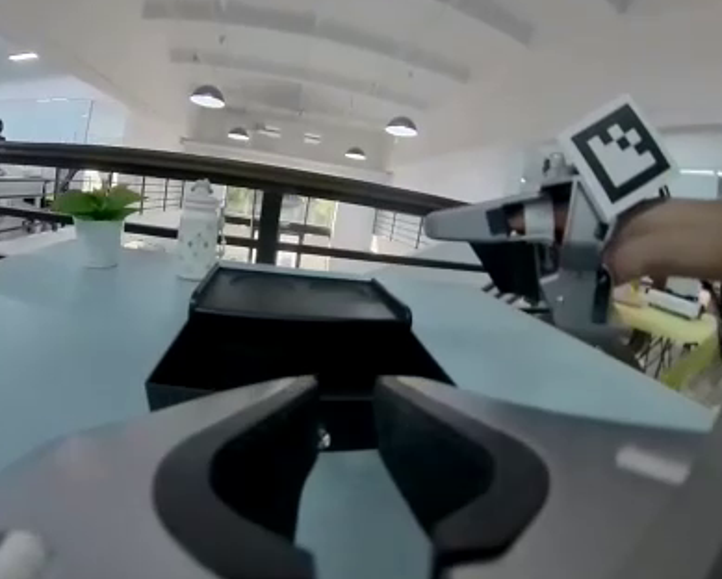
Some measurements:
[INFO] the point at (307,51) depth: 3.6 meters
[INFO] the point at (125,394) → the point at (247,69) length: 6.0 meters
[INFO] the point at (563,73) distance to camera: 2.7 meters
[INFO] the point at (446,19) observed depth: 2.7 meters
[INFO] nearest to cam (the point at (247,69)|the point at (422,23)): the point at (422,23)
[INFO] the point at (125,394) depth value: 0.2 meters
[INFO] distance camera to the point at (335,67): 4.1 meters
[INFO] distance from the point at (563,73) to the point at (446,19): 1.8 meters
